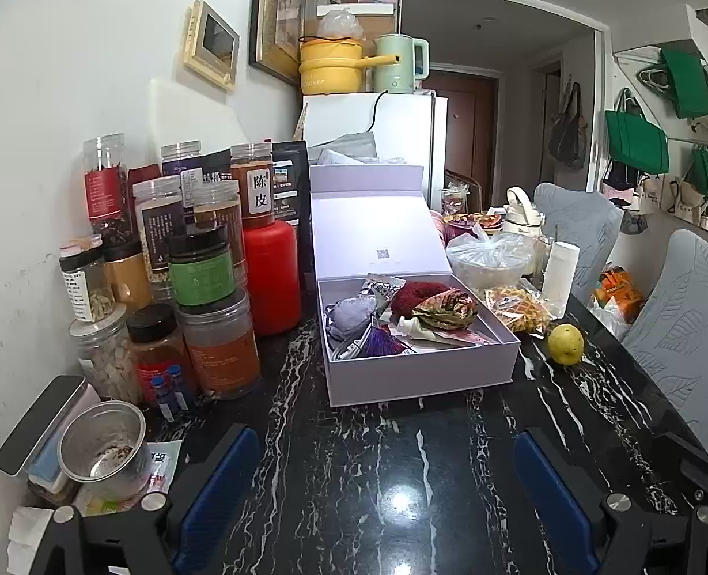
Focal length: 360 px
What's the camera depth reading for pixel (363, 305)? Roughly is fine. Write numbers in words.
seventeen inches

Which has the lower depth value, pixel (616, 84) or pixel (226, 280)?
pixel (226, 280)

Depth-wise, which is further back, pixel (592, 429) or pixel (445, 570)?
pixel (592, 429)

Tell me the distance from the viewpoint to pixel (334, 207). Roughly is fine. Write numbers in words.
twenty-six inches

